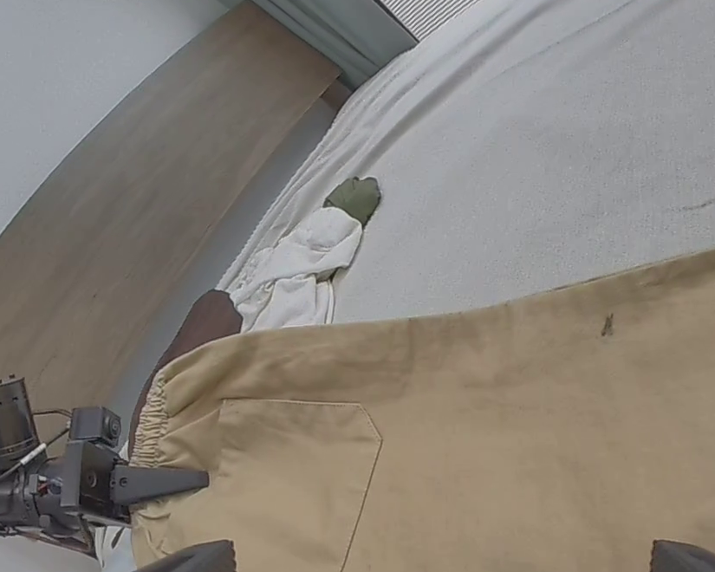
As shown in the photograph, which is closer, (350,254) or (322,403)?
(322,403)

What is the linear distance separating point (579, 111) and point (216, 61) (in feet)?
3.91

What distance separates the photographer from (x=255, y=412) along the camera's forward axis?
0.962 feet

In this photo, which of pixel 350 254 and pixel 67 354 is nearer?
pixel 350 254

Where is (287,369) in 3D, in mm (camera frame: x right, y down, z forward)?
(-45, 52, 282)

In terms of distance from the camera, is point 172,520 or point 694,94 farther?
point 172,520

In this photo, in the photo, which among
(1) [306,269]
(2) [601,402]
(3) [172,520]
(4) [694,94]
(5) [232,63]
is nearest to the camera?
(2) [601,402]

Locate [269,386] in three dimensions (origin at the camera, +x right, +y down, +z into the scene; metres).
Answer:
(-0.058, 0.064, 0.289)

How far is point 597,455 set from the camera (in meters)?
0.13

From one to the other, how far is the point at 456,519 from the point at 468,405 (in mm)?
54

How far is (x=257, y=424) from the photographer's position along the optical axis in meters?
0.29

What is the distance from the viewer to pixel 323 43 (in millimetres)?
1326

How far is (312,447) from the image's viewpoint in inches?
10.26

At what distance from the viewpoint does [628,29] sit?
12.31 inches

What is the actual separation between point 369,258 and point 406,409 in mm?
237

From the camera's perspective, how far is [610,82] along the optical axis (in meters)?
0.29

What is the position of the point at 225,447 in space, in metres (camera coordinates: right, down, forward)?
(-0.094, 0.110, 0.300)

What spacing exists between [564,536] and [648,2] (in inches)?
17.09

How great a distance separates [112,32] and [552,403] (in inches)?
57.89

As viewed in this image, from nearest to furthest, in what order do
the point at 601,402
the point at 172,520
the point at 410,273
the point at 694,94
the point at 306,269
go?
the point at 601,402, the point at 694,94, the point at 172,520, the point at 410,273, the point at 306,269

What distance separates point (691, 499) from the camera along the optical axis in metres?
0.10

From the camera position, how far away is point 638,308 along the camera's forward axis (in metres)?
0.15

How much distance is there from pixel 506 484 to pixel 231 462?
0.670 feet
